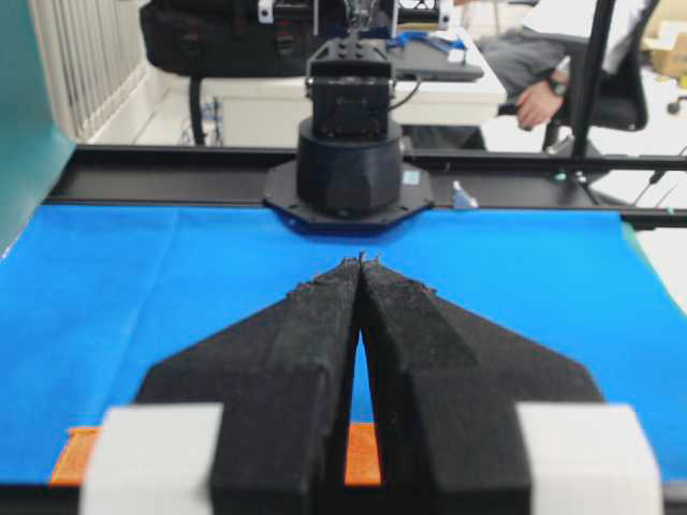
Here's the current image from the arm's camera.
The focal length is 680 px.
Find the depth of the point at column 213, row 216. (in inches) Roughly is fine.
Close to 32 in.
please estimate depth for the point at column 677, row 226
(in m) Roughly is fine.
Maybe 0.80 m.
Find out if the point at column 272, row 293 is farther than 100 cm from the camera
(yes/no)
no
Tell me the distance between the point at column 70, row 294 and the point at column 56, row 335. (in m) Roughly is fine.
Estimated: 0.07 m.
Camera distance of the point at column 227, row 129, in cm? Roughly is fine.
Estimated at 121 cm.
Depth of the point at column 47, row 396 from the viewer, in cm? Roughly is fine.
Depth: 54 cm.
